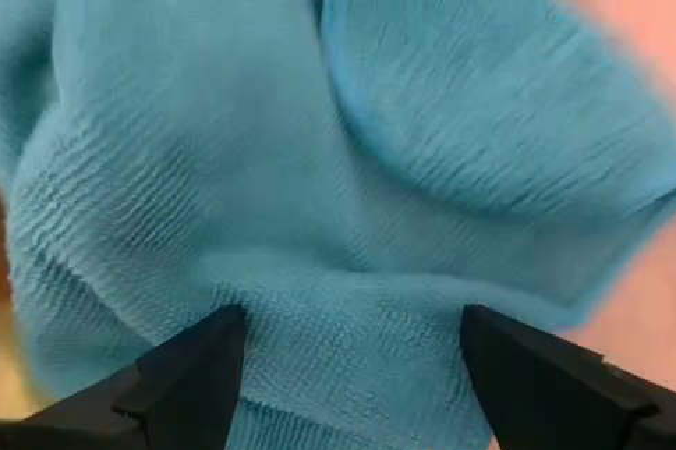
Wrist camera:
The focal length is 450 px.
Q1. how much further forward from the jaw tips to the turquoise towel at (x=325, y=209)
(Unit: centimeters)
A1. 1.4 cm

